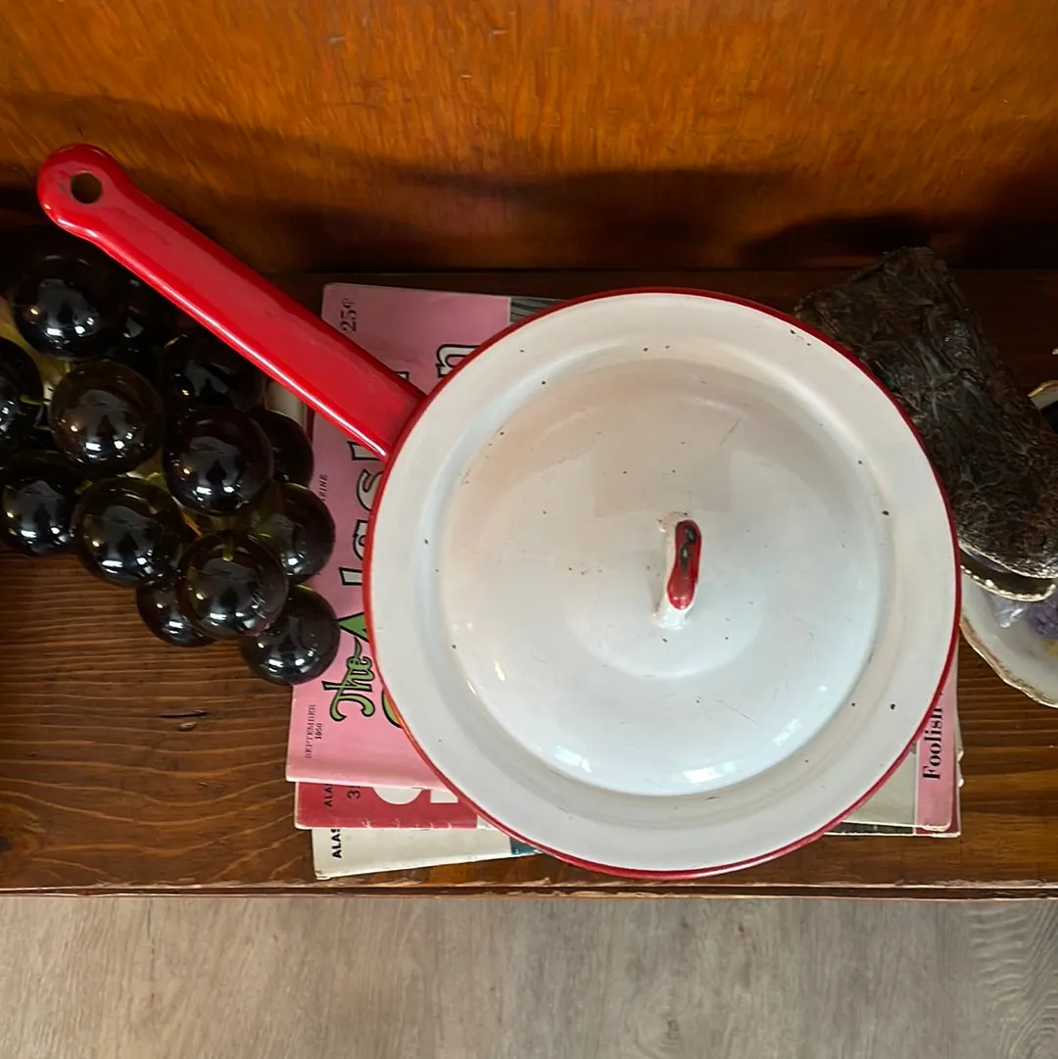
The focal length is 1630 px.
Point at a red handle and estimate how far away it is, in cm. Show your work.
Location: (224, 297)
Endpoints: (47, 164), (403, 427)
Size in pixels = √((403 - 47)² + (427 - 164)²) = 443 px
Actual size ≈ 15.1 cm
Distance = focal length × actual size / size in pixels = 1630 × 15.1 / 443 = 55.6 cm
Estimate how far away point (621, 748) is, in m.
0.550
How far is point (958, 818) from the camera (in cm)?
64.8
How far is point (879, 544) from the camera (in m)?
0.554
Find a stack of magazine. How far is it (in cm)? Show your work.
Location: (351, 697)
Endpoints: (313, 485), (954, 835)
Size in pixels = √((954 - 313)² + (835 - 485)²) = 730 px
Actual size ≈ 29.4 cm
Distance = focal length × actual size / size in pixels = 1630 × 29.4 / 730 = 65.6 cm
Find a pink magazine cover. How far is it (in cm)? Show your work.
Location: (347, 487)
Endpoints: (334, 780), (406, 292)
Size in pixels = √((406 - 334)² + (780 - 292)²) = 493 px
Actual size ≈ 20.5 cm
Distance = focal length × actual size / size in pixels = 1630 × 20.5 / 493 = 67.8 cm
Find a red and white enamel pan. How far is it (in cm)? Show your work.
Location: (616, 553)
Endpoints: (44, 171), (909, 744)
Size in pixels = √((909 - 44)² + (744 - 171)²) = 1038 px
Actual size ≈ 35.1 cm
Distance = focal length × actual size / size in pixels = 1630 × 35.1 / 1038 = 55.1 cm
